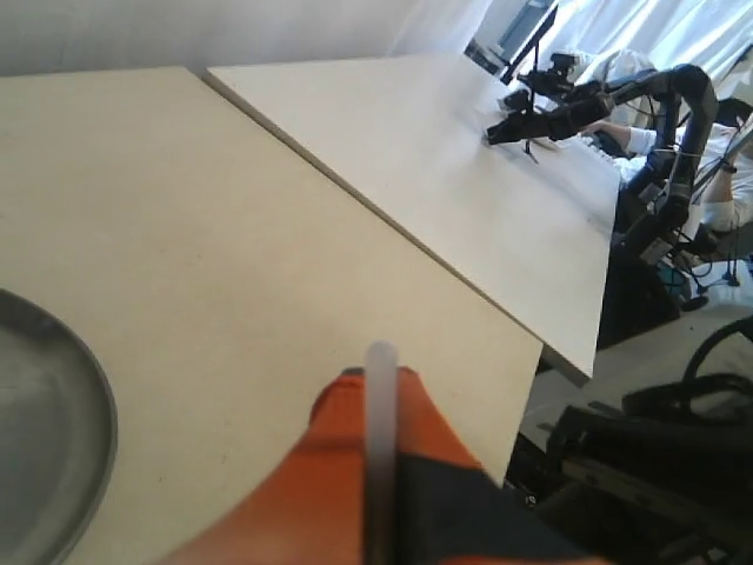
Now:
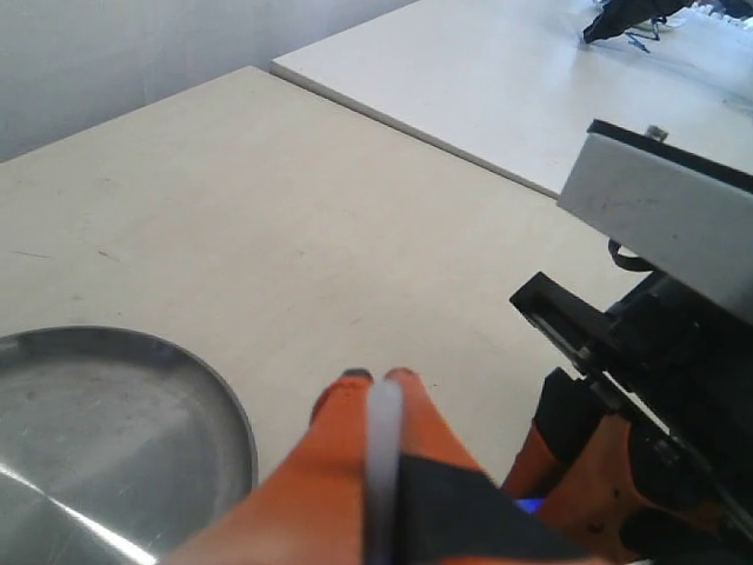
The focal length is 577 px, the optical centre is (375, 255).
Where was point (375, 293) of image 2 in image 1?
[266, 311]
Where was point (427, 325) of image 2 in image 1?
[310, 351]
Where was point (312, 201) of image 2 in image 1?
[220, 210]
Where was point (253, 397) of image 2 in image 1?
[123, 385]
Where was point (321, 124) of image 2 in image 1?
[243, 141]
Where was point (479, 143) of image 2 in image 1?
[385, 199]
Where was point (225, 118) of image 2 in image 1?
[146, 108]
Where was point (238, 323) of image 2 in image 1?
[121, 309]
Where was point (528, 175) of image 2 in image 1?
[423, 239]
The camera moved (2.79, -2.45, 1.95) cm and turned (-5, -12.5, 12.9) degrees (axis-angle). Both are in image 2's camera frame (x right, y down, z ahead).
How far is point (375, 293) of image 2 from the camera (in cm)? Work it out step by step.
Same point in image 1: (266, 311)
Lens distortion: small
Corrected for the turn = (266, 311) rotated by (5, 12.5, -12.9) degrees = (402, 269)
Parallax in x = 402 - 375 = 27 px
Pixels from centre = 402 - 375 = 27 px
Depth = (focal length · move right - pixels from centre · move ahead) / parallax = (577 · 2.79 - 27 · 1.95) / 27 = (1609.83 - 52.65) / 27 = 1557.18 / 27 = 57.7 cm
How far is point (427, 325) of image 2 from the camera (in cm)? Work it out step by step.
Same point in image 1: (310, 351)
Lens distortion: small
Corrected for the turn = (310, 351) rotated by (5, 12.5, -12.9) degrees = (453, 298)
Parallax in y = 298 - 325 = -27 px
Pixels from centre = 298 - 255 = 43 px
Depth = (focal length · move down - pixels from centre · move ahead) / parallax = (577 · (-2.45) - 43 · 1.95) / (-27) = (-1413.65 - 83.85) / (-27) = -1497.5 / (-27) = 55.5 cm
